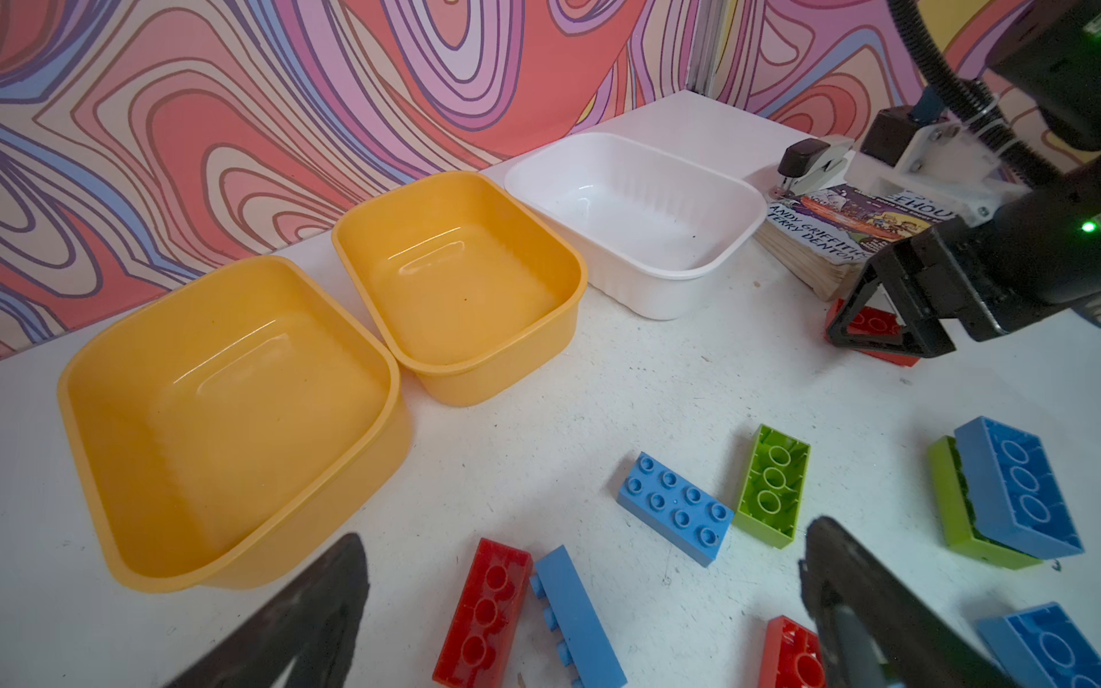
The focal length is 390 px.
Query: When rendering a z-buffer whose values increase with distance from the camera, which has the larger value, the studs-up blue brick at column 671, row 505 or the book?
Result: the book
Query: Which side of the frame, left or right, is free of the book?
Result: left
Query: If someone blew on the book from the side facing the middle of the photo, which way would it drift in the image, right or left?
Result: right
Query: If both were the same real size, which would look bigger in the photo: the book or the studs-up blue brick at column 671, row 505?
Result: the studs-up blue brick
